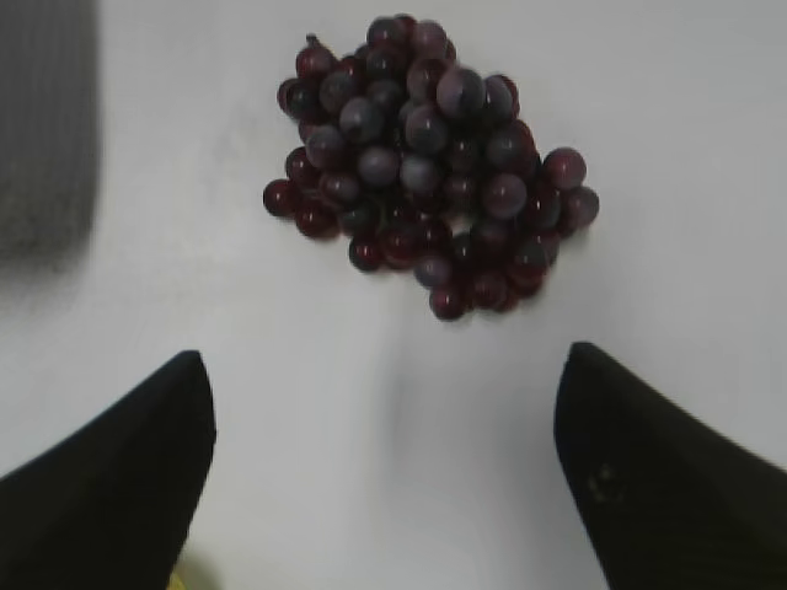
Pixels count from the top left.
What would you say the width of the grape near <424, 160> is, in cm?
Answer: Approximately 1.6cm.
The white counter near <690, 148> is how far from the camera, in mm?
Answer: Approximately 283mm.
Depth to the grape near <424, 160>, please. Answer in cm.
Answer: Approximately 23.9cm.
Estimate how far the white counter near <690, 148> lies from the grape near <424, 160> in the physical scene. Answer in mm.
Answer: Approximately 134mm.
